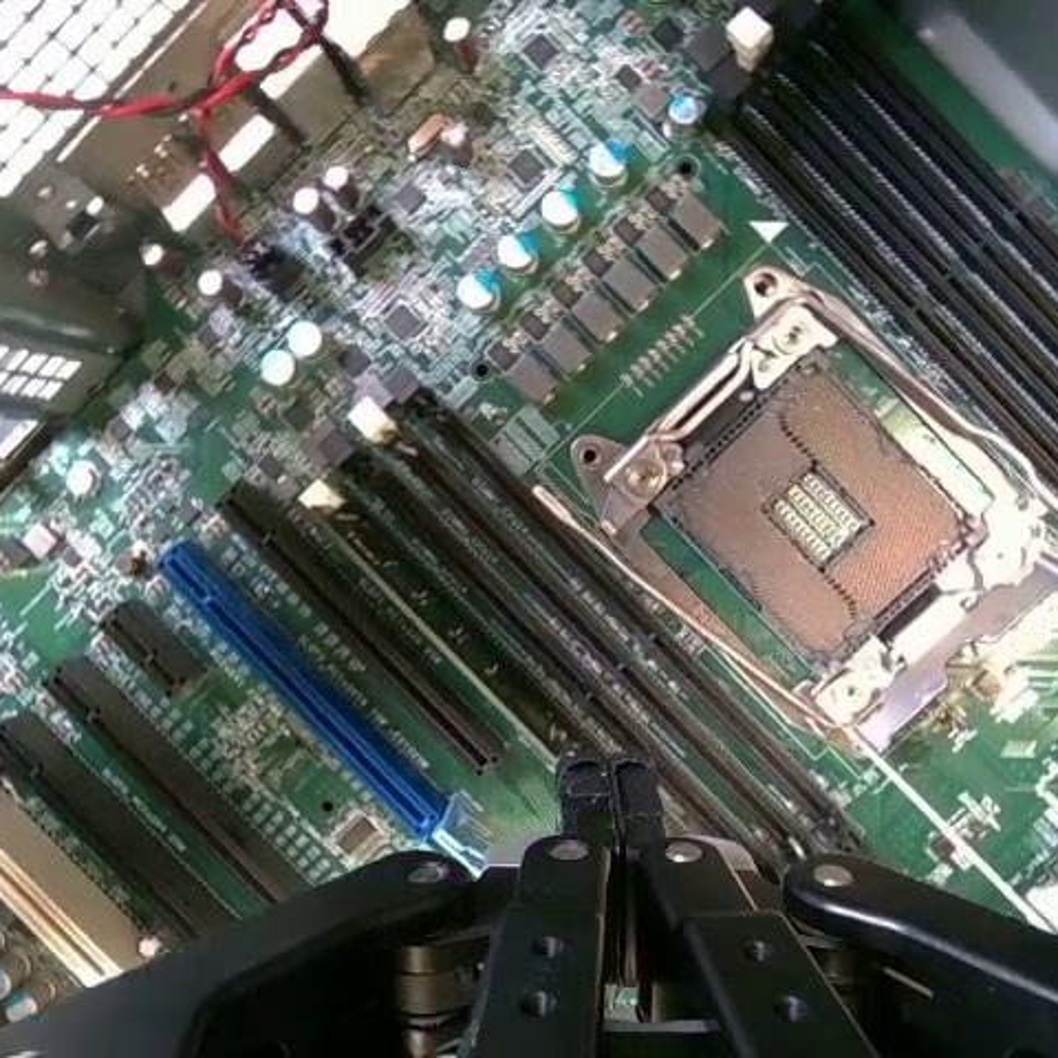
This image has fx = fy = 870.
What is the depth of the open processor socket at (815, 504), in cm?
19.4
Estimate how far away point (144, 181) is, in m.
0.19
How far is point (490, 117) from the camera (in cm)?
20.1
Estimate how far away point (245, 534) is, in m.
0.20
